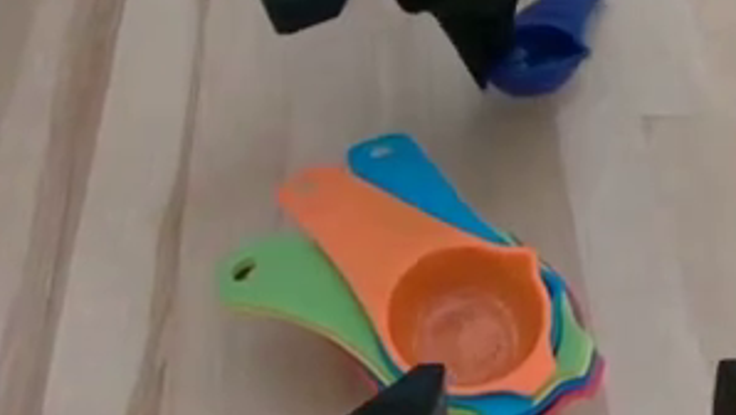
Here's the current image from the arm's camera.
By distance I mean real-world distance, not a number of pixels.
Input: Kindly provide the distance between pixel x=11, y=60 and pixel x=327, y=40.
Output: 164 millimetres
Input: Is pixel x=327, y=40 less than 800 millimetres out from the lens? True or false?
Output: true
Input: Pixel x=347, y=58 to pixel x=258, y=295, how far?
Output: 183 millimetres
Input: How far away does pixel x=258, y=295 sit from the point where this was shot?
Output: 304 millimetres
Input: How far away does pixel x=658, y=228 sit from the point where this was shot?
Output: 372 millimetres
Input: is the camera less than 700 millimetres away from pixel x=374, y=60
True or false?
Output: true
